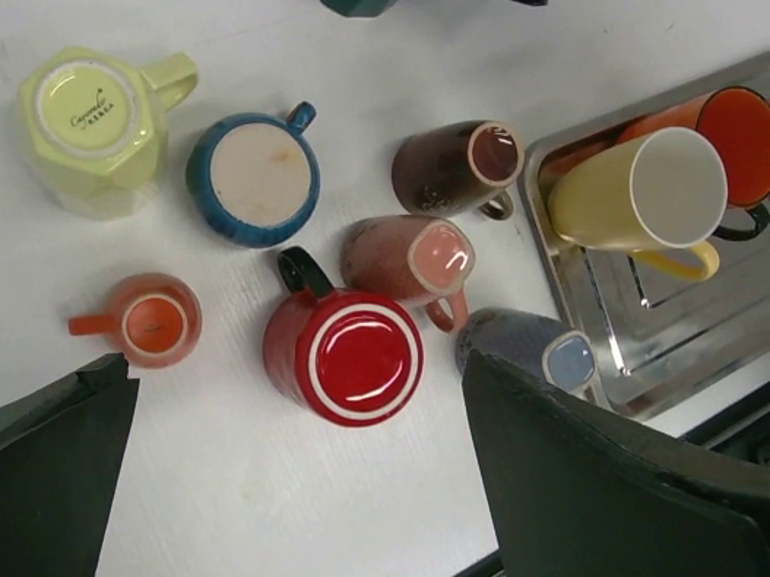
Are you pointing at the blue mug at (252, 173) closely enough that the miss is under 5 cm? No.
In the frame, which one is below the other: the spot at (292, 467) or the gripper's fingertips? The spot at (292, 467).
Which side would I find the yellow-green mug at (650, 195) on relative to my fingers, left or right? Right.
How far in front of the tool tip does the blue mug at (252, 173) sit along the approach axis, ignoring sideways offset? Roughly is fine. About 19 cm.
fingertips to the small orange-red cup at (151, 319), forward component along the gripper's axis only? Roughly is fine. About 12 cm.
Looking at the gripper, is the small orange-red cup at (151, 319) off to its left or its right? Left.
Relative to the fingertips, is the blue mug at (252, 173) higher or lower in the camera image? Higher.
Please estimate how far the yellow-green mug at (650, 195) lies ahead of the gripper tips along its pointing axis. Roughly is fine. About 24 cm.
